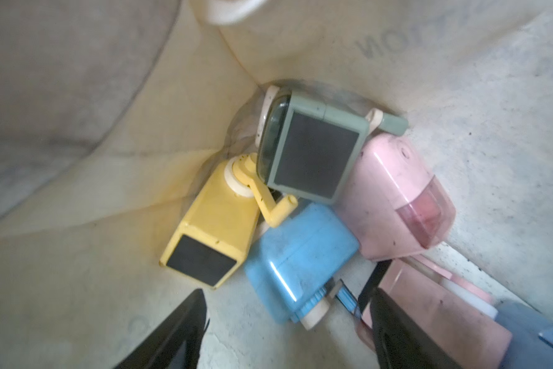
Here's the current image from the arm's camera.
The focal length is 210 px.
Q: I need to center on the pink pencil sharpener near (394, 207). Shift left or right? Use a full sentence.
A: From the hand's current position, the pink pencil sharpener near (394, 207) is to the right.
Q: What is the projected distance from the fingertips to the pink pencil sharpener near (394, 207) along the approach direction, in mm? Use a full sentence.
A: The gripper's remaining advance to be level with the pink pencil sharpener near (394, 207) is 58 millimeters.
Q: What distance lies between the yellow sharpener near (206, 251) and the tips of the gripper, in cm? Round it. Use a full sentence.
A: The separation between the fingertips and the yellow sharpener near (206, 251) measures 6 centimeters.
